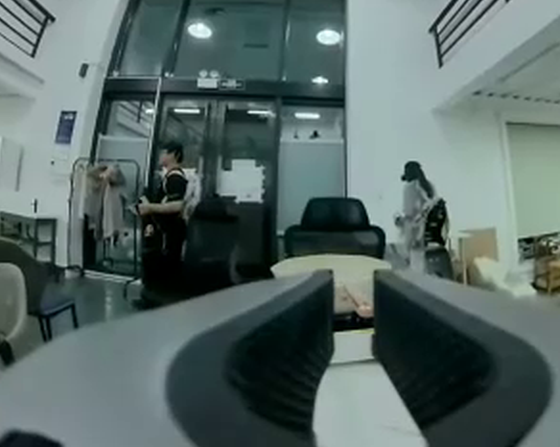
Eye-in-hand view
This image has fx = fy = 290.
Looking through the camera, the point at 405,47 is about 3.15 metres away.
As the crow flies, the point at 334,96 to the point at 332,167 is 0.95 metres.
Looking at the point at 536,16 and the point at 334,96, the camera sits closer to the point at 536,16.
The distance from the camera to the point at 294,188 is 3.67 metres.
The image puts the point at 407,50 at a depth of 3.15 metres.
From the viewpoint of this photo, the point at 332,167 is 3.61 metres away.
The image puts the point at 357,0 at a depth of 3.17 metres.
